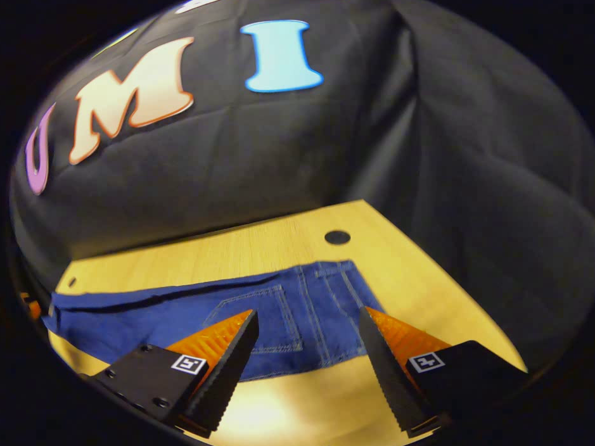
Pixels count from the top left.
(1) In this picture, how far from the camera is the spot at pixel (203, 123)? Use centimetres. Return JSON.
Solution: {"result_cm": 35.4}
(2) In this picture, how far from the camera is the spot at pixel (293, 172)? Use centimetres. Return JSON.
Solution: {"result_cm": 47.8}
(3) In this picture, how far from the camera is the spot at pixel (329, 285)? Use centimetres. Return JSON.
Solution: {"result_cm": 29.8}
